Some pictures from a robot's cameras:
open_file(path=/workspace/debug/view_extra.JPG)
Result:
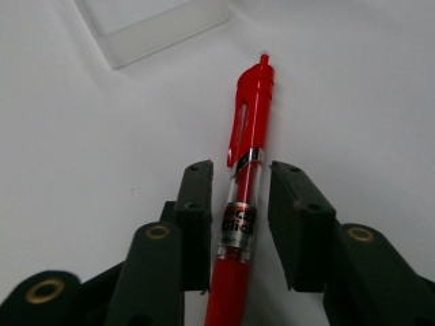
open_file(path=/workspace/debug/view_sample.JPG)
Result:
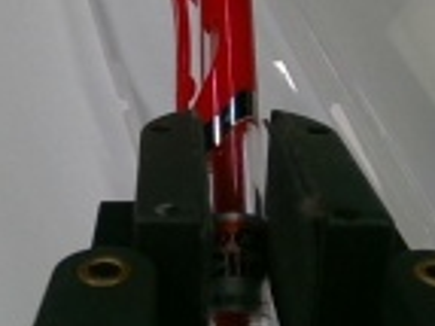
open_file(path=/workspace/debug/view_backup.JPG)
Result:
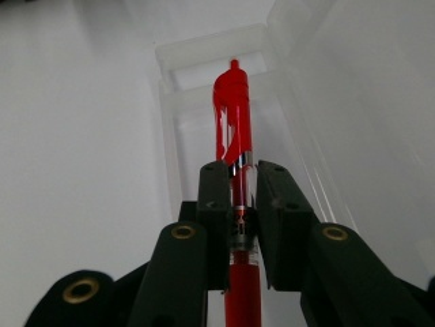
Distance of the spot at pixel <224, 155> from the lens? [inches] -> 4.1
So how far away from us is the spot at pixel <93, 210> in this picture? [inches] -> 6.3
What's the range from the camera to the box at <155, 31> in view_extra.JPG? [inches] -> 5.7
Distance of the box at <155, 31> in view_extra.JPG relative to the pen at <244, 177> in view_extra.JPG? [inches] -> 3.7
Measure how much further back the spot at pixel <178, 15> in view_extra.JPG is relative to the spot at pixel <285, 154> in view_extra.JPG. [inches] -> 1.1
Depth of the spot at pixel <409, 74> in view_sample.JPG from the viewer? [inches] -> 8.0
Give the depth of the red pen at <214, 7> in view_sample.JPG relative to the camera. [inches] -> 4.1
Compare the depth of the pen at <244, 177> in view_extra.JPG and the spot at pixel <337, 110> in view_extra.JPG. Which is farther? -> spot at pixel <337, 110> in view_extra.JPG
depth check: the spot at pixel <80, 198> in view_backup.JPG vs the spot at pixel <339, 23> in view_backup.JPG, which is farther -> spot at pixel <339, 23> in view_backup.JPG
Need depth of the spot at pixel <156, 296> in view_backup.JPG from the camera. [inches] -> 2.0
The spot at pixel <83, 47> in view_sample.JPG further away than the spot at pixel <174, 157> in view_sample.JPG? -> Yes
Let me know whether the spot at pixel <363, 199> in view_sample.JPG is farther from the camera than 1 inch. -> Yes
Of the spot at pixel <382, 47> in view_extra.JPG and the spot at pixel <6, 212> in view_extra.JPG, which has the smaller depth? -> spot at pixel <6, 212> in view_extra.JPG
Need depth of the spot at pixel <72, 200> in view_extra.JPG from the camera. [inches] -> 4.7
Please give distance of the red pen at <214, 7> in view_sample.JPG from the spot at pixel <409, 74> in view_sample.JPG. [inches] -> 4.5
